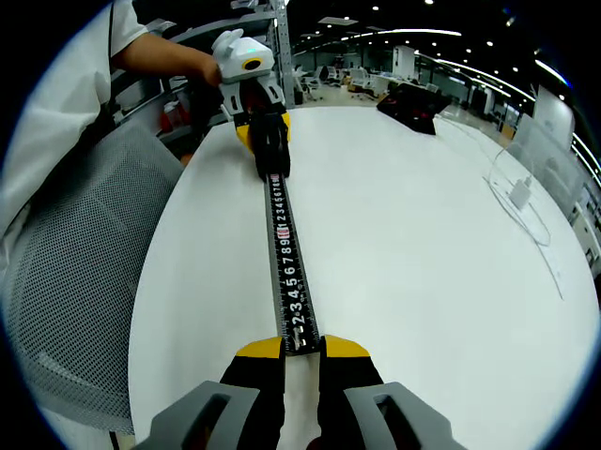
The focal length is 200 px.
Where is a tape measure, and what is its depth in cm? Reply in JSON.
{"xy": [295, 314], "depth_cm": 12.6}
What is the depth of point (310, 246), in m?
0.180
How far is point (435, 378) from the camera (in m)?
0.098
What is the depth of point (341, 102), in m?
2.848
